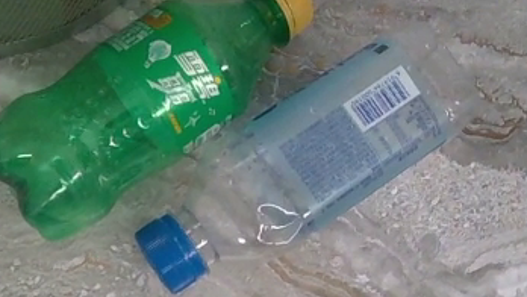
Question: Which would hide a larger part of the camera image when carried close to the lens, the blue cap near <168, 249> or the green bottle near <162, 85>?
Answer: the green bottle

Question: Suppose the picture is rotated 270 degrees clockwise. Is the blue cap near <168, 249> then in the bottom or top half?
Answer: bottom

Question: If the camera can't move and both are equally far away, which of the green bottle near <162, 85> or the blue cap near <168, 249> would need a more telephoto setting to fill the picture?
Answer: the blue cap

